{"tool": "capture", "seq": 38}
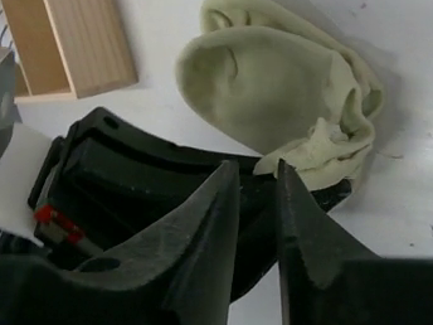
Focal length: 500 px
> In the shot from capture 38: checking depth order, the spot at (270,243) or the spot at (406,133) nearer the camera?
The spot at (406,133) is closer to the camera.
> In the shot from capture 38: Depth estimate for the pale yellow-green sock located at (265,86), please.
25.5cm or so.
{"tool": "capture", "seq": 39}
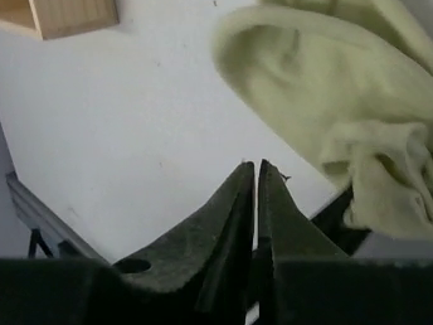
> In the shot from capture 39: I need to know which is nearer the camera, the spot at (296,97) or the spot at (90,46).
That would be the spot at (296,97).
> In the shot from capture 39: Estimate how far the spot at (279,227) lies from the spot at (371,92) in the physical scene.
Best guess: 9.0cm.
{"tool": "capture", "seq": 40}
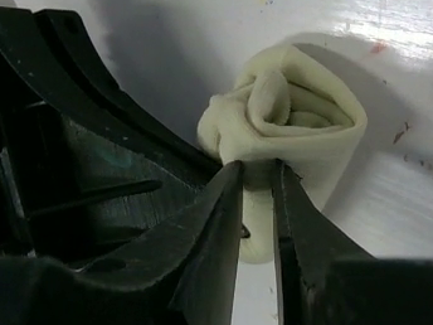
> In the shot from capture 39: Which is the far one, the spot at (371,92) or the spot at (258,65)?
The spot at (258,65), I'd say.
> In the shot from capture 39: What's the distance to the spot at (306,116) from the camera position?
Roughly 19.5cm.
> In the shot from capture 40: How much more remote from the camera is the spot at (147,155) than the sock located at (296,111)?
Roughly 2.5cm farther from the camera.
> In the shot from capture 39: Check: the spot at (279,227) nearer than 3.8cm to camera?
No.
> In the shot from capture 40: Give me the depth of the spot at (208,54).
Approximately 20.1cm.
